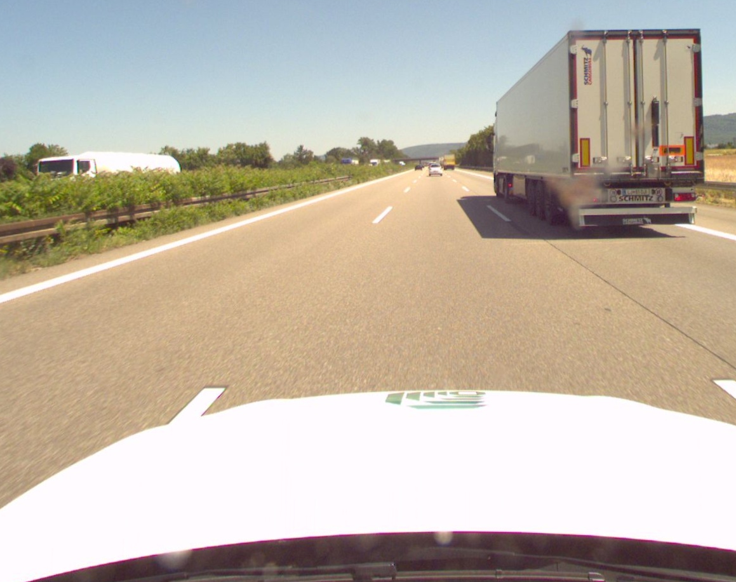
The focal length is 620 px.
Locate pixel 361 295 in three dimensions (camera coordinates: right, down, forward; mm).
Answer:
(-47, 16, 7429)

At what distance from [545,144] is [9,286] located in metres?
10.9

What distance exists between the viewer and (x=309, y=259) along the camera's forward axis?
10182mm

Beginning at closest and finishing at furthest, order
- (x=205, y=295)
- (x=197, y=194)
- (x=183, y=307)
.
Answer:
(x=183, y=307) → (x=205, y=295) → (x=197, y=194)

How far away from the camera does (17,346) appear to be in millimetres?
5879

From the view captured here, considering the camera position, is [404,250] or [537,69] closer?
[404,250]

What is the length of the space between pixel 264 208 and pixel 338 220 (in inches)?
249

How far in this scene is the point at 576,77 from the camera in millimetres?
10478

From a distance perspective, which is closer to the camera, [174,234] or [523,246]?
[523,246]

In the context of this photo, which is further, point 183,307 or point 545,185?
point 545,185

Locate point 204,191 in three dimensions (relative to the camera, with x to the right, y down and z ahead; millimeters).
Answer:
(-4627, -2866, 17979)

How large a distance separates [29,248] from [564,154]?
31.7ft

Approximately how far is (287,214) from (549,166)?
9.09 m

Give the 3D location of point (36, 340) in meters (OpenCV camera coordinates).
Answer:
(-2.94, 0.38, 6.06)

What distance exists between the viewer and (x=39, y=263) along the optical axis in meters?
10.5

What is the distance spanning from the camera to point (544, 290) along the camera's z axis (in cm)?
732

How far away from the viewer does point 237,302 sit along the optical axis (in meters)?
7.25

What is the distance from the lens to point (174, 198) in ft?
53.4

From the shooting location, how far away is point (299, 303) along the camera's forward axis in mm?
7151

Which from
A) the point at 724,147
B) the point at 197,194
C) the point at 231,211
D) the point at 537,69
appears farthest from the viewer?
the point at 231,211

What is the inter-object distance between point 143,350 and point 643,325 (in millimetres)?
4396

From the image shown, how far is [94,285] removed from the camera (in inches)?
337

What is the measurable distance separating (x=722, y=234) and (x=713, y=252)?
2.95 metres
